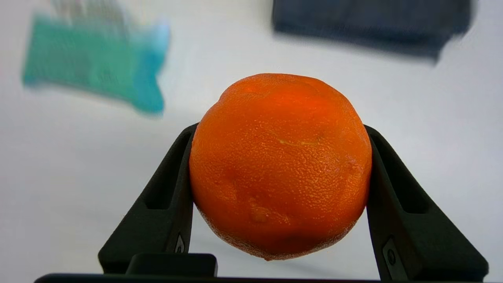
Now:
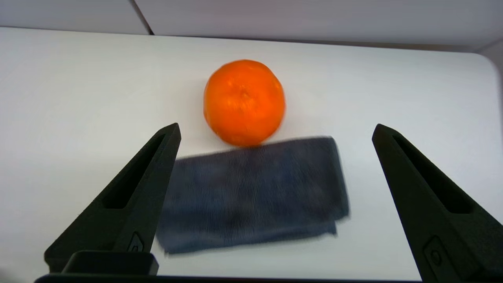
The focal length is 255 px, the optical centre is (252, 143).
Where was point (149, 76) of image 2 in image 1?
out of view
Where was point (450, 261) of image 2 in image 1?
on the gripper
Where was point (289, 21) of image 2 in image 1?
out of view
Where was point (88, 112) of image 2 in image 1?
out of view
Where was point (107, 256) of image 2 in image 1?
on the gripper
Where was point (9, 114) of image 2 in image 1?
out of view
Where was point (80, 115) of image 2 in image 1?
out of view
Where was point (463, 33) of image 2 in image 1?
out of view
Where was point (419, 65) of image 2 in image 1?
out of view
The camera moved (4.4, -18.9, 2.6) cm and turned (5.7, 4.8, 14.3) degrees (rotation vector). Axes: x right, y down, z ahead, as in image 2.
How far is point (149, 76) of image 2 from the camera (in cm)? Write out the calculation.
In image 1: out of view, so can't triangulate
Depth by eye ≈ 27.6 cm
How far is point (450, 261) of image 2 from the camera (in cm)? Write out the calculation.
In image 1: it moves with the camera, so can't triangulate
Depth by eye ≈ 7.4 cm
